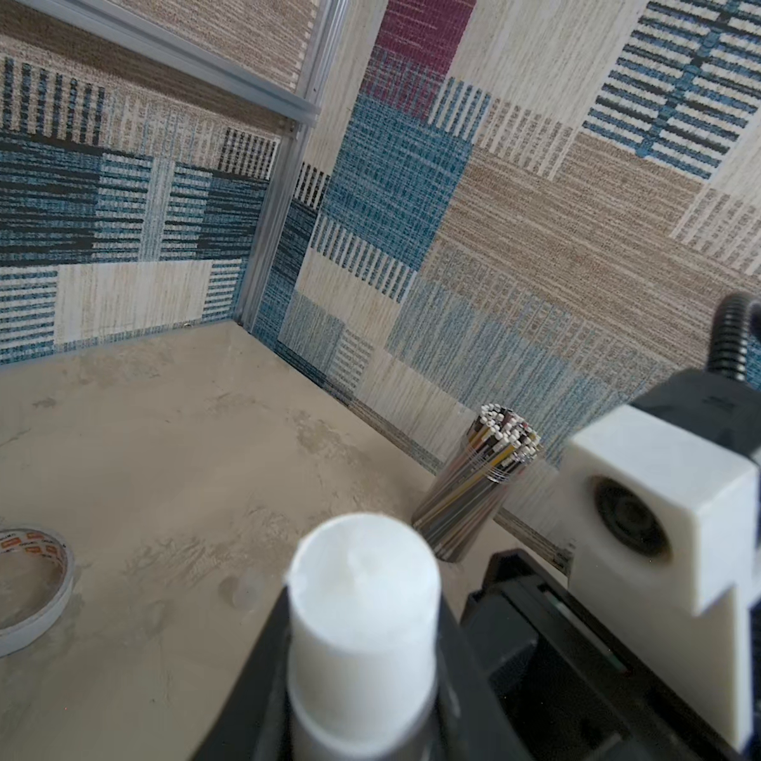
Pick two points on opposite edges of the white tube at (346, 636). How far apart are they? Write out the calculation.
Real span ≈ 2.2 cm
Edges: (292, 636), (435, 636)
Span in pixels = 435 − 292 = 143 px
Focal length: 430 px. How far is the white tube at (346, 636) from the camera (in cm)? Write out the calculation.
Distance from the camera = focal length × real span / span in pixels = 430 × 2.2 / 143 = 6.6 cm
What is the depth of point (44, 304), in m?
0.553
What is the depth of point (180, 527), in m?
0.440
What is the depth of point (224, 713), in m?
0.062
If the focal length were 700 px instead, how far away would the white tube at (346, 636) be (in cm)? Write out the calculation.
Distance from the camera = focal length × real span / span in pixels = 700 × 2.2 / 143 = 10.8 cm
